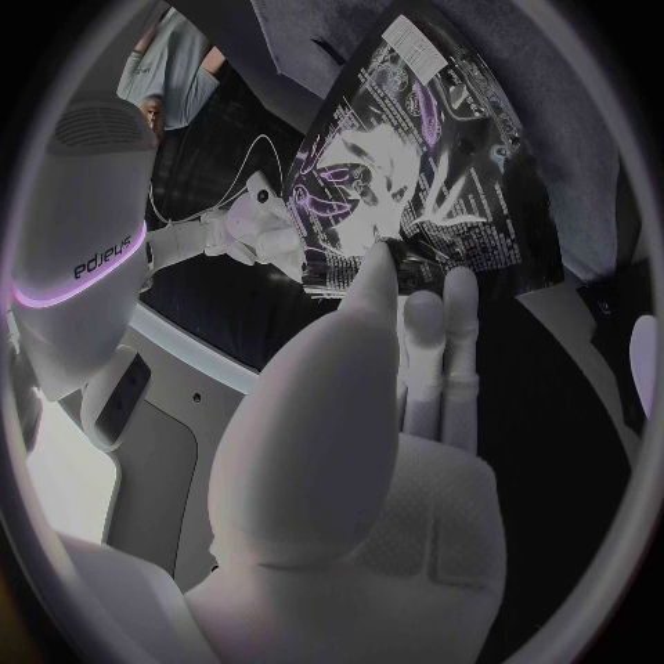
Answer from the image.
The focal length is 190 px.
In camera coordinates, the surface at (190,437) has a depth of 1.2 meters.
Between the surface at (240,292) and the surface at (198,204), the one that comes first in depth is the surface at (198,204).
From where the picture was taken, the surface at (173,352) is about 1.3 meters away.
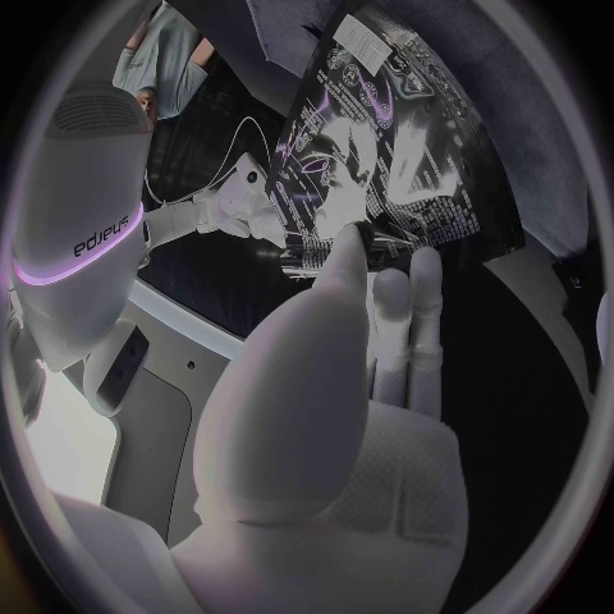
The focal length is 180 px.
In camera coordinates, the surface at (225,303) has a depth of 1.6 meters.
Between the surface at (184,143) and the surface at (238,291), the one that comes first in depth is the surface at (184,143).
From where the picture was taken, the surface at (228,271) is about 1.5 meters away.
